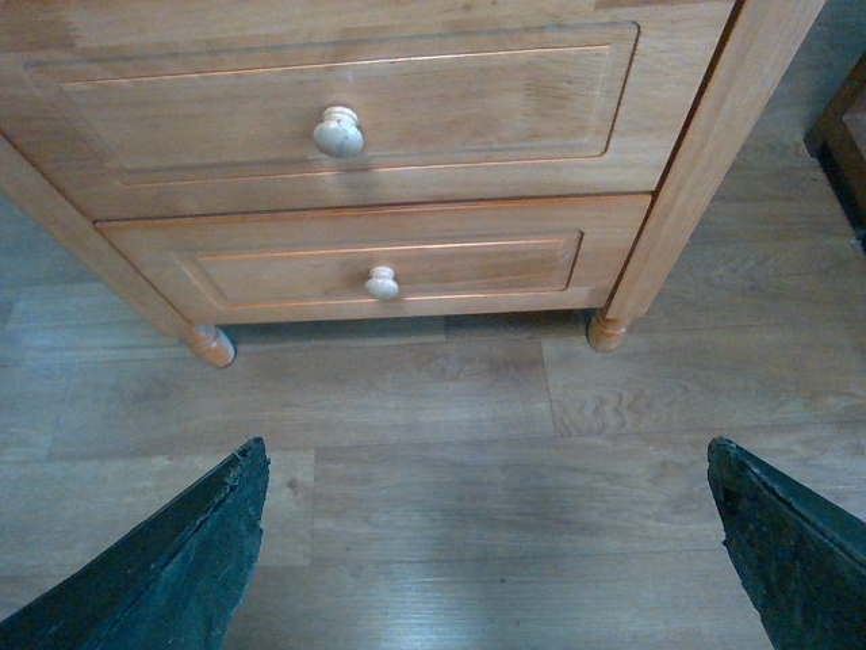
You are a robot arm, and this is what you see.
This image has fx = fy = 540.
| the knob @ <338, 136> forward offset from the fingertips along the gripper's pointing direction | 20.7 centimeters |
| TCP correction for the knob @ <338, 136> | 5.7 centimeters left / 2.0 centimeters up |
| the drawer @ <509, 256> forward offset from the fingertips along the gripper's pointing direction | 29.8 centimeters |
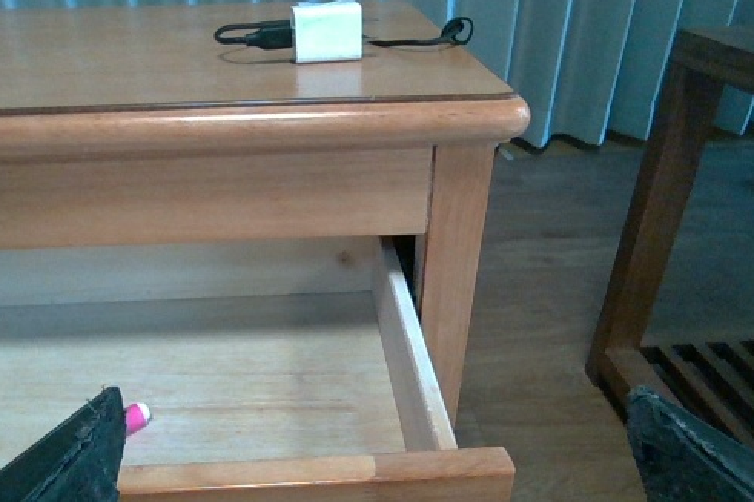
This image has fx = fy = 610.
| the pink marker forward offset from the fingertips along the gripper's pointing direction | 22.3 centimeters |
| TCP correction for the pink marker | 12.7 centimeters left / 22.4 centimeters down |
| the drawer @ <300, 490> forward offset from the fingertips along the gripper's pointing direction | 8.7 centimeters |
